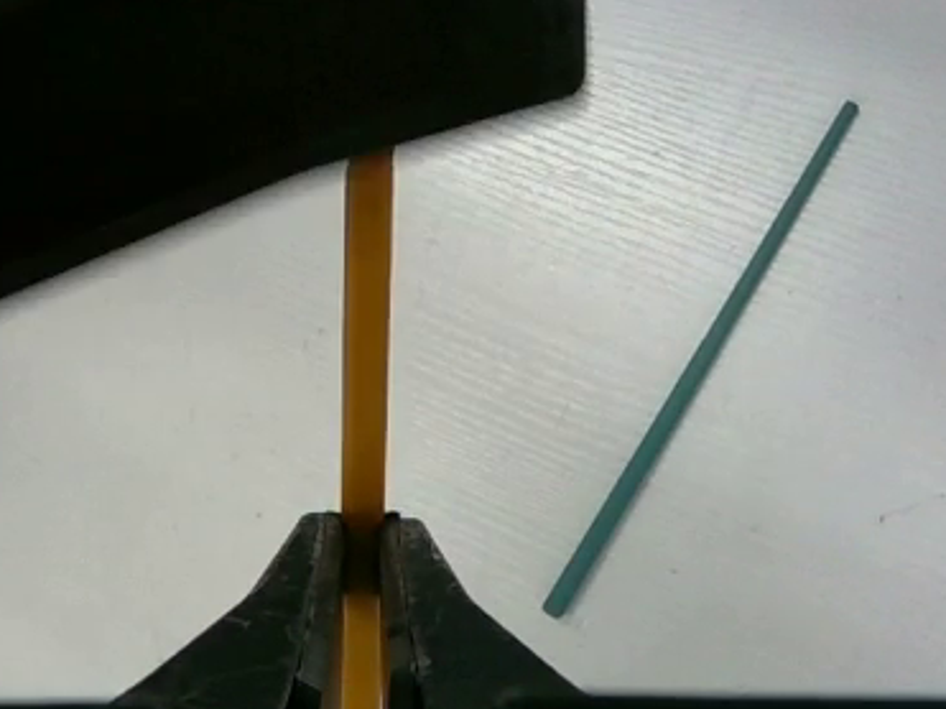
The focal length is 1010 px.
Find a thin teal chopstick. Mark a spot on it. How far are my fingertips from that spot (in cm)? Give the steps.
Where the fingertips would meet: pixel (361, 537), depth ~ 14.9 cm
Thin teal chopstick: pixel (679, 401), depth ~ 32.2 cm
Forward = object depth - fingertip depth = 32.2 - 14.9 = 17.3 cm
Right of the fingertips ~ 10.2 cm
Down from the fingertips ~ -1.9 cm
Distance = sqrt(forward**2 + right**2 + down**2) = sqrt(17.3**2 + 10.2**2 + (-1.9)**2) = 20.2 cm
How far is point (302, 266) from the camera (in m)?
0.39
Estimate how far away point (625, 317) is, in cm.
33.4
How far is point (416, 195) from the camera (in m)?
0.37
